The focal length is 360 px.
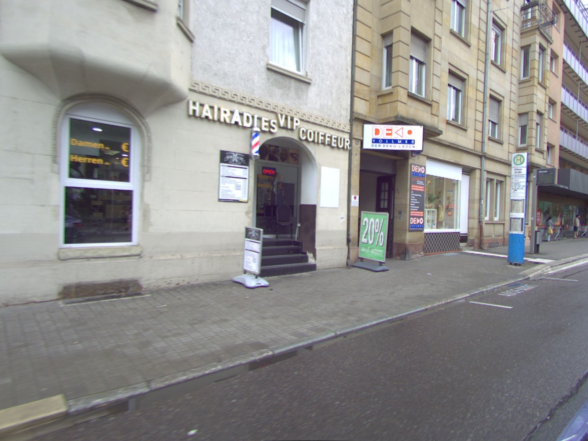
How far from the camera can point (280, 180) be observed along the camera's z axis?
11.9 m

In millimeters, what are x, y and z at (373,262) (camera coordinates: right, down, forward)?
(2399, 1201, 10868)

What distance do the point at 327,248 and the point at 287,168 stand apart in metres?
3.44

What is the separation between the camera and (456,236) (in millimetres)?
14157

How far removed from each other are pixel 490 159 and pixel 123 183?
14.9 metres

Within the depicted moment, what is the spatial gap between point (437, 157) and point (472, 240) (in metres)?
4.42

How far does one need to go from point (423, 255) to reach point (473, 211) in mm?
4467

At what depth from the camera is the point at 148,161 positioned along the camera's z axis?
21.6 feet

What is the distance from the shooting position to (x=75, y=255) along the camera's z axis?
5.89 metres

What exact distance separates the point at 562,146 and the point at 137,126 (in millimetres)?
26969

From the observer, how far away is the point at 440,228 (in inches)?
526

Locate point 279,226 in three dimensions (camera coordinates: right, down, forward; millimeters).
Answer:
(-449, 205, 11849)

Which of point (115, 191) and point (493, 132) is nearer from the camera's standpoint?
point (115, 191)

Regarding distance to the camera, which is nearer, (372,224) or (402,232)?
(372,224)

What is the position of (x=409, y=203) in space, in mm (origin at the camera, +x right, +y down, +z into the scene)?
(3800, -542, 11857)

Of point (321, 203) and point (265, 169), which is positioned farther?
point (265, 169)

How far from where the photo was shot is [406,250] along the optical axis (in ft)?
39.0

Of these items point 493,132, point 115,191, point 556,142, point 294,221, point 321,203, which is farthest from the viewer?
point 556,142

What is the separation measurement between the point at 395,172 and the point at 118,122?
28.2ft

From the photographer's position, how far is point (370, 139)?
1021 cm

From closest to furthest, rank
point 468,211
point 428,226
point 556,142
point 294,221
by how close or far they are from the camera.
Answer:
point 294,221, point 428,226, point 468,211, point 556,142

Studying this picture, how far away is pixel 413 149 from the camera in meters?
10.1

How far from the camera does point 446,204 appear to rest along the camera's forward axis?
587 inches
